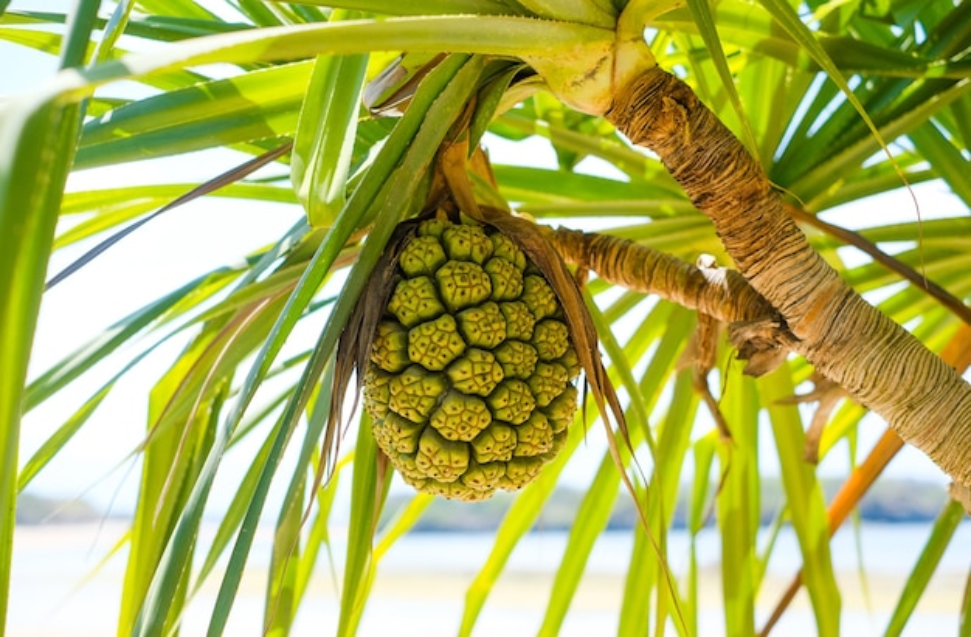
0.06 meters: is the tree branch @ (686, 290) wider than that? Answer yes or no. Answer: no
What's the z-distance of the tree branch @ (686, 290) from the camera? Roughly is fine. Answer: 1.17 meters
